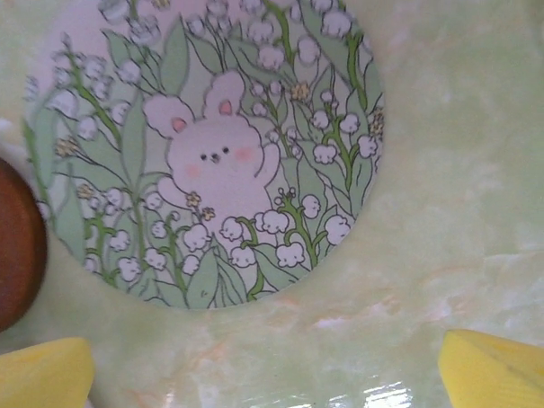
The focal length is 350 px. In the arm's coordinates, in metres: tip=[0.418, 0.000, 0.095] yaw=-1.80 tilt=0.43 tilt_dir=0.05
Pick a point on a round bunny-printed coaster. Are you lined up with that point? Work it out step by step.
Round bunny-printed coaster: at (204, 150)
Going straight down, the gripper lands at: (284, 285)
Error right in the picture ~ -0.038 m
Error up in the picture ~ 0.066 m
Picture right, in the arm's axes = (cos(yaw), sin(yaw)) = (cos(-1.80), sin(-1.80)) = (-0.227, -0.974)
Picture up, in the arm's axes = (-sin(yaw), cos(yaw)) = (0.974, -0.227)
Move = error right * picture right + error up * picture up = -0.038 * (-0.227, -0.974) + 0.066 * (0.974, -0.227) = (0.073, 0.022) m
New position = tip + move = (0.418, 0.000) + (0.073, 0.022) = (0.491, 0.022) m
Length of the move = sqrt(0.073**2 + 0.022**2) = 0.076 m
Lined up (within 0.02 m)? 0.076 >= 0.02, so no
